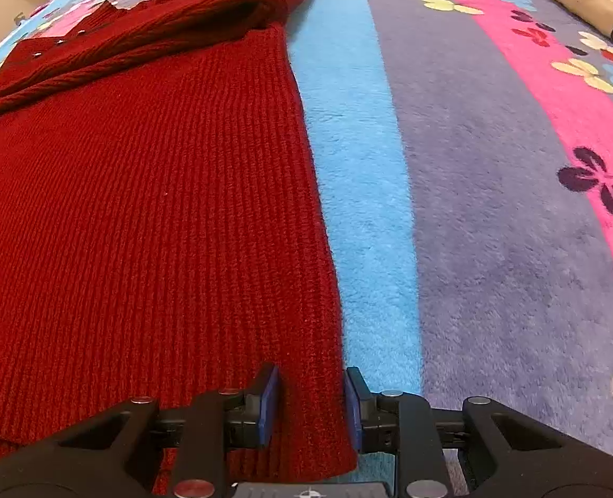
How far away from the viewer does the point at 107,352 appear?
0.496ft

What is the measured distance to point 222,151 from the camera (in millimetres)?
238

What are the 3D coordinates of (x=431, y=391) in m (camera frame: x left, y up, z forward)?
(-0.054, -0.060, 0.156)

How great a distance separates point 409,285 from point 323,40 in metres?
0.273

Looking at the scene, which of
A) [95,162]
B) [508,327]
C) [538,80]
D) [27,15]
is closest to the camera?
[508,327]

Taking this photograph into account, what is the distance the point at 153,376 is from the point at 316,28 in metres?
0.364

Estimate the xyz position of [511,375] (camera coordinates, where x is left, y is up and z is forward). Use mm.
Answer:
(-93, -55, 155)

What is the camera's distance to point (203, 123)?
25.9 centimetres

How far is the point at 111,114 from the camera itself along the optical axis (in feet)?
0.955

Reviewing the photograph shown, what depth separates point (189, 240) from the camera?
19.9 centimetres

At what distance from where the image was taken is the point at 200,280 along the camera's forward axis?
0.183 meters

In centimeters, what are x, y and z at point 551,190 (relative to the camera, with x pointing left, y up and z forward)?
(-15.3, 4.0, 21.3)

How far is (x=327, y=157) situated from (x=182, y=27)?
22.7 cm

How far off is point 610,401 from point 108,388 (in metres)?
0.231

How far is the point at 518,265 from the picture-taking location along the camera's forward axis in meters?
0.185

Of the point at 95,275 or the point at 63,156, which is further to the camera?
the point at 63,156

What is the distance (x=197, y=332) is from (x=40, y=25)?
3.178 feet

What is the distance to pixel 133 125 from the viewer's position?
0.898ft

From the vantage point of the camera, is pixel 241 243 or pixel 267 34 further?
pixel 267 34

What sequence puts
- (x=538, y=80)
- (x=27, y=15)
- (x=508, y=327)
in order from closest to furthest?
(x=508, y=327) → (x=538, y=80) → (x=27, y=15)

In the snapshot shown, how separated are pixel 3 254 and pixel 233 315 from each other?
0.159 meters

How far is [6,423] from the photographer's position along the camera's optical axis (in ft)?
0.425

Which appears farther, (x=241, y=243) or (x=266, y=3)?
(x=266, y=3)
